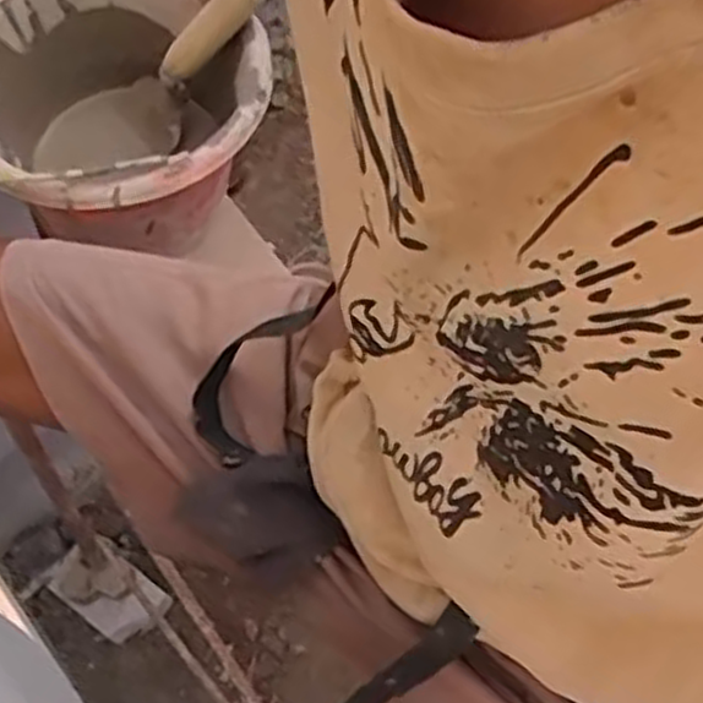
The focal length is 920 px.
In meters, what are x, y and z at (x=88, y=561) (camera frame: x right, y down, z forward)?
(-0.707, 0.565, 2.393)

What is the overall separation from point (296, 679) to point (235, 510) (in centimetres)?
206.6

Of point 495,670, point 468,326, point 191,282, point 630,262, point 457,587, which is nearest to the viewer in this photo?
point 630,262

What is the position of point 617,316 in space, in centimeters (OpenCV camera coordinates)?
(6.7, -0.8, 23.7)

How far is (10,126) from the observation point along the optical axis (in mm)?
915

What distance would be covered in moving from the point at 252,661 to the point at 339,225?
2.279 meters

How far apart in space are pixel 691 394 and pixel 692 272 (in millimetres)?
30

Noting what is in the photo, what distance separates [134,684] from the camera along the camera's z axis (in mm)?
2490

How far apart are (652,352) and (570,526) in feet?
0.226

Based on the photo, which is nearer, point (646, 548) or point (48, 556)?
point (646, 548)

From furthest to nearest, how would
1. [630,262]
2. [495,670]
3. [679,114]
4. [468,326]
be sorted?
[495,670]
[468,326]
[630,262]
[679,114]

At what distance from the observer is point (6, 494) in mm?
2256

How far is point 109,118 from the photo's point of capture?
3.225ft

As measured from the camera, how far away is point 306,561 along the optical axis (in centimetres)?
53.2

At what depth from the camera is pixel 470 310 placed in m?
0.306

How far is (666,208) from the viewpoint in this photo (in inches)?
8.41

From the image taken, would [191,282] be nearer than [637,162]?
No

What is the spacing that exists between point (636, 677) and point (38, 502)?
2.298 meters

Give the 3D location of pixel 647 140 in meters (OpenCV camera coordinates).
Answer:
(0.065, -0.046, 0.212)

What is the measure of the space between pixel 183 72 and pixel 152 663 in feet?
6.647

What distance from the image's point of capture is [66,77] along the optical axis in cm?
95.6

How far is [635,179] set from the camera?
0.217 m

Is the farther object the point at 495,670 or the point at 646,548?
the point at 495,670
